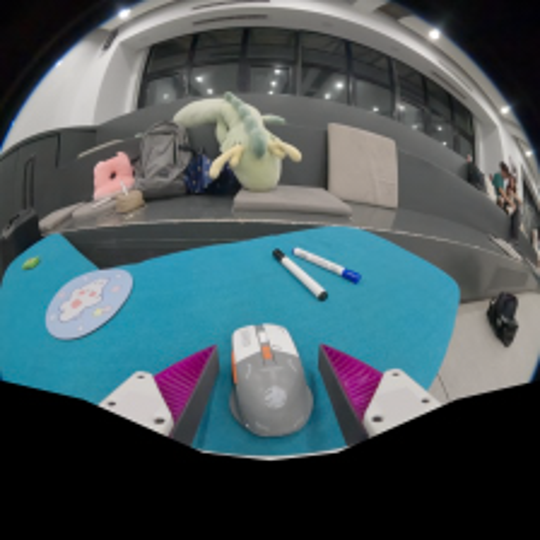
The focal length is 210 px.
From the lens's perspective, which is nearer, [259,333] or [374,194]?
[259,333]

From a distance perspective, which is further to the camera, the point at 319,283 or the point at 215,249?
the point at 215,249

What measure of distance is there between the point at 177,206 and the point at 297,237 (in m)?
0.56

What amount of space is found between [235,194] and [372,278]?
865mm

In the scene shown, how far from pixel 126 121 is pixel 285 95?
57.28 inches

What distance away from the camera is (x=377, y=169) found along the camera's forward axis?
3.347 feet

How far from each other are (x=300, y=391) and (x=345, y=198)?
111.0 centimetres

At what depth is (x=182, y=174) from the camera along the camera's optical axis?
926 millimetres

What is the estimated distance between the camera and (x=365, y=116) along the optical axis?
54.41 inches

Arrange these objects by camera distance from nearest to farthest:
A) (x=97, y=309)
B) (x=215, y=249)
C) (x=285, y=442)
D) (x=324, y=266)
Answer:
(x=285, y=442)
(x=97, y=309)
(x=324, y=266)
(x=215, y=249)

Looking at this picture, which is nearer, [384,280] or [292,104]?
[384,280]

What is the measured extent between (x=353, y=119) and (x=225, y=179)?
1.35m

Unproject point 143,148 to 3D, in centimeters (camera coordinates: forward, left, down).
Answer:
(81.4, 66.5, -63.4)

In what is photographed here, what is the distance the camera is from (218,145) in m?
0.99

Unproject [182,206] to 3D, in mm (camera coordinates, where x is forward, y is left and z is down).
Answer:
(797, 366, -262)

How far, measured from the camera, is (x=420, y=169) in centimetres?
107.2

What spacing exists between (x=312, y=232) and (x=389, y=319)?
0.35 meters

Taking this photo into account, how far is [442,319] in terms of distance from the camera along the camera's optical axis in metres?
0.26

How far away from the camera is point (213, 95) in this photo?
123.4 centimetres

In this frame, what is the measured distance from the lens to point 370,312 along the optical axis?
0.920ft

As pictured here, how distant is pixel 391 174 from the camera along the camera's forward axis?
3.375 feet

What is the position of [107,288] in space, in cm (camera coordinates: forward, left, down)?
(27.3, 27.3, 3.2)

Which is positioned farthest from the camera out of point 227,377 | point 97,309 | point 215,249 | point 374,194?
point 374,194
